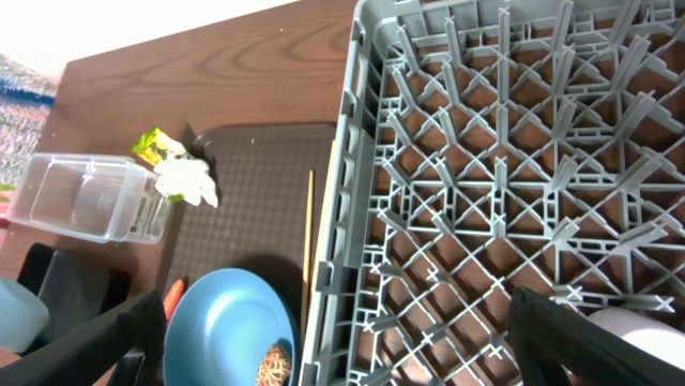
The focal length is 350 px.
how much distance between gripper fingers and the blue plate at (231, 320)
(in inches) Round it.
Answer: ~17 inches
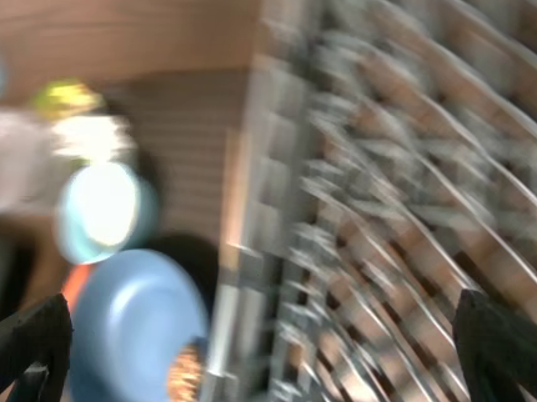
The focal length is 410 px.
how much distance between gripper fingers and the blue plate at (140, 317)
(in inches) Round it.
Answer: ~17 inches
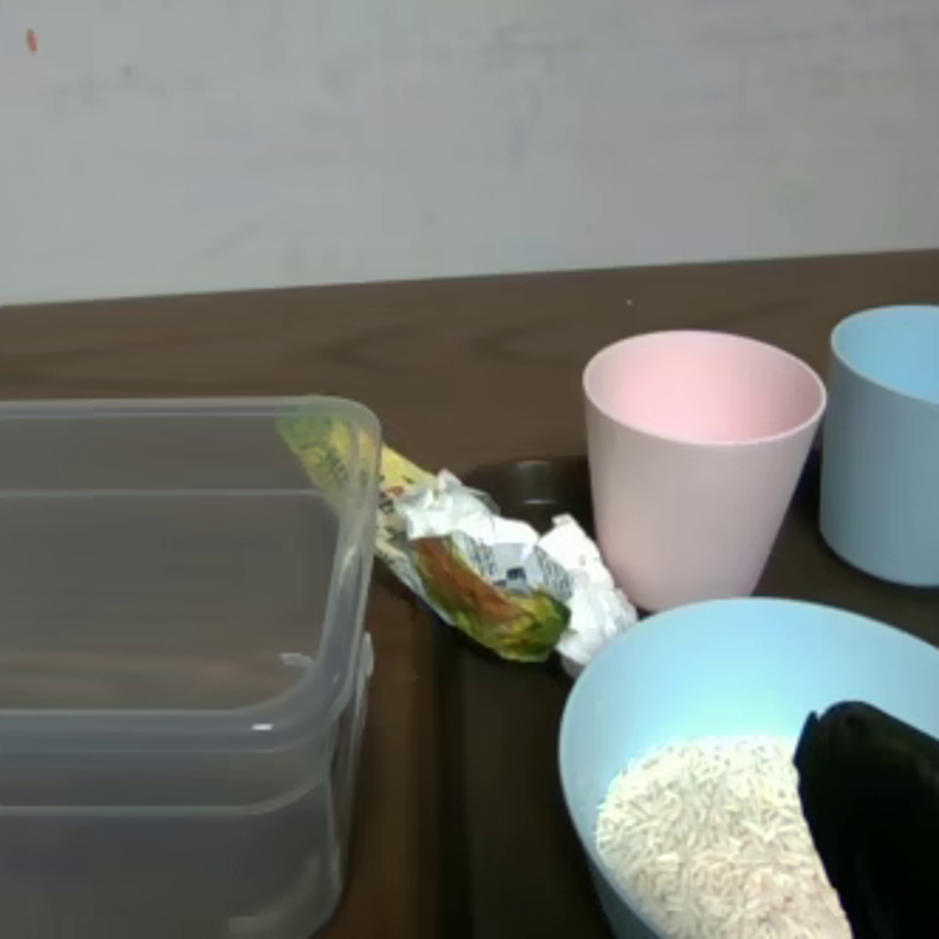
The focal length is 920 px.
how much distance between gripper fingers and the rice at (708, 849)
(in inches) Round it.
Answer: ~7 inches
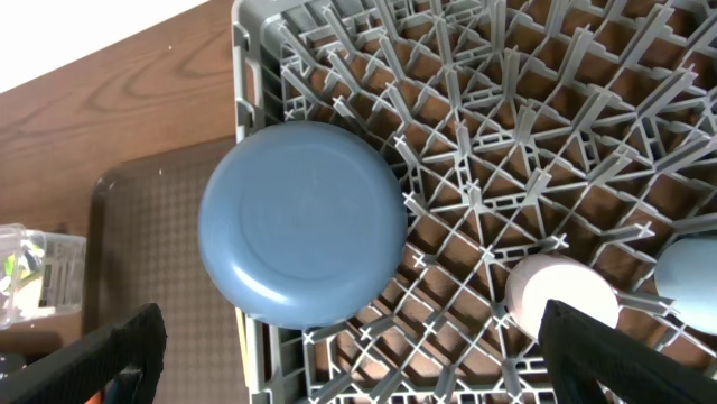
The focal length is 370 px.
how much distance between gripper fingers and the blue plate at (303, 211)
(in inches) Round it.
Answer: ~9 inches
